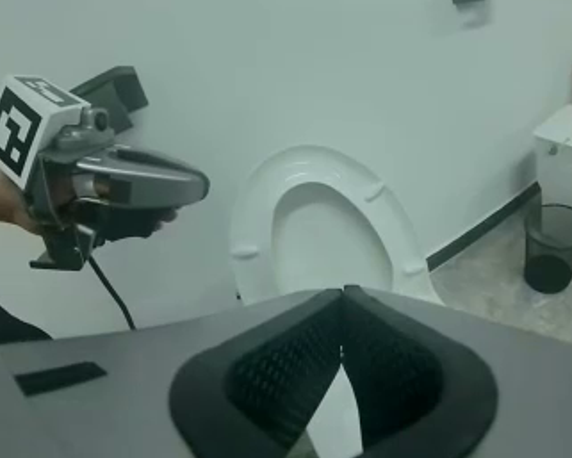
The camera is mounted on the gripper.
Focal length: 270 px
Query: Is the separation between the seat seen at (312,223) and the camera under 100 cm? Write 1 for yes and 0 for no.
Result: 1
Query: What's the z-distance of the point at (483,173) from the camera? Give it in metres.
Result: 0.881 m
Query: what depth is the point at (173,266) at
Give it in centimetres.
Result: 83.1 cm
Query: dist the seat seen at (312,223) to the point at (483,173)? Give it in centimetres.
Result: 84.6 cm
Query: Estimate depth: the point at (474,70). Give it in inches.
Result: 25.9 in
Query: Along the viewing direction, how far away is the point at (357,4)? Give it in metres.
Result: 0.525 m
